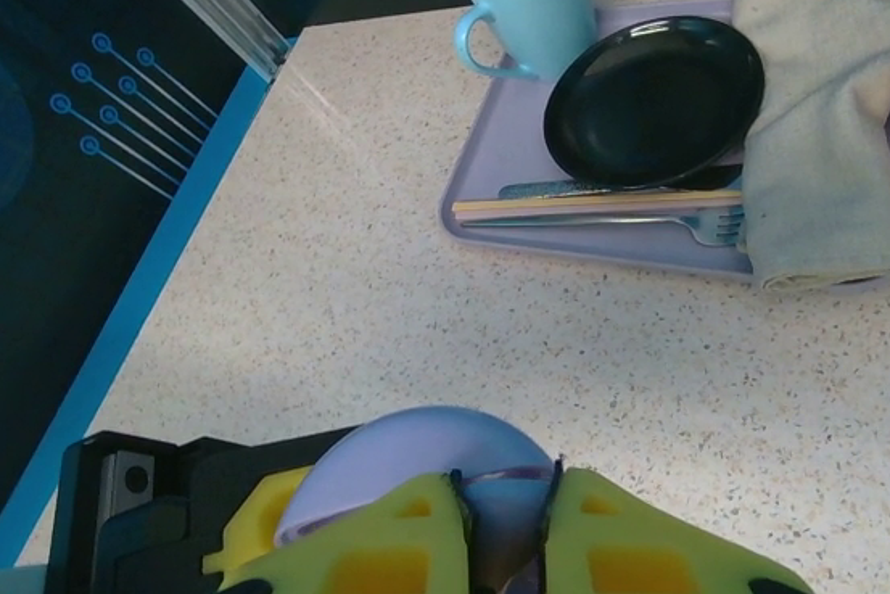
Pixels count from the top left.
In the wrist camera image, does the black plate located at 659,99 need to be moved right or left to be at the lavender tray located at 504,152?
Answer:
left
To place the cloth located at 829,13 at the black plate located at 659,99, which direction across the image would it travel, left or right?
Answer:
left
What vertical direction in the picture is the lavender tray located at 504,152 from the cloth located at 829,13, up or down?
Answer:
down
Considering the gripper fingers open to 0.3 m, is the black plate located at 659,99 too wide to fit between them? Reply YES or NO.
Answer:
NO
